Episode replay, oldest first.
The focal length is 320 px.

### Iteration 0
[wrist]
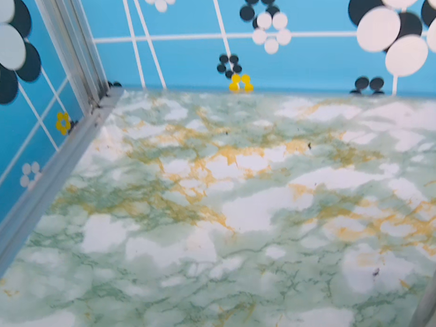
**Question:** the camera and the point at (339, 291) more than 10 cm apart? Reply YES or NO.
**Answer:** YES

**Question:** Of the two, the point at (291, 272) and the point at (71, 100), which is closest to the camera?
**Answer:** point at (291, 272)

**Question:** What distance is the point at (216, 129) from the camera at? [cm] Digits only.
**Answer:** 41.8


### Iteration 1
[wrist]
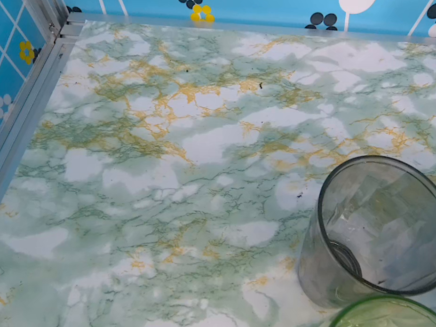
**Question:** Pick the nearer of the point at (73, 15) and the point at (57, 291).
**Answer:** point at (57, 291)

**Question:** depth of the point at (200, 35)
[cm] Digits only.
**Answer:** 48.5

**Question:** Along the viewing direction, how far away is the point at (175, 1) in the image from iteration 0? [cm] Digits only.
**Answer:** 44.2

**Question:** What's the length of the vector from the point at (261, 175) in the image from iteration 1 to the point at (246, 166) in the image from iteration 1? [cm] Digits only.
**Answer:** 2.0


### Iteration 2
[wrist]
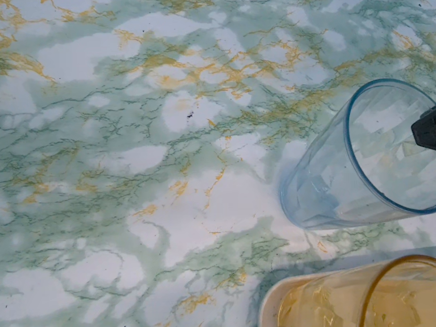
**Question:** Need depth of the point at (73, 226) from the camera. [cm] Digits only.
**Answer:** 27.3

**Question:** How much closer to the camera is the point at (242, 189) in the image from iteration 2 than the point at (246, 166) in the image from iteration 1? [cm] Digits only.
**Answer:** 6.0

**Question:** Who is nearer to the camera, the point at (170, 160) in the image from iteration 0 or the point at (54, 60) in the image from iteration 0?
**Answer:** point at (170, 160) in the image from iteration 0

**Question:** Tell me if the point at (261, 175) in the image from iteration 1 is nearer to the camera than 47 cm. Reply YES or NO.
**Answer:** YES

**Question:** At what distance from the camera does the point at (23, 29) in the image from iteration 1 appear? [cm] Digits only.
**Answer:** 49.3

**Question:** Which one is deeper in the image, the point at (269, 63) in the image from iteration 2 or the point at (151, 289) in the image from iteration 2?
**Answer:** point at (269, 63) in the image from iteration 2

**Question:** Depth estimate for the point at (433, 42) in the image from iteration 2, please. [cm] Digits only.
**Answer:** 44.0

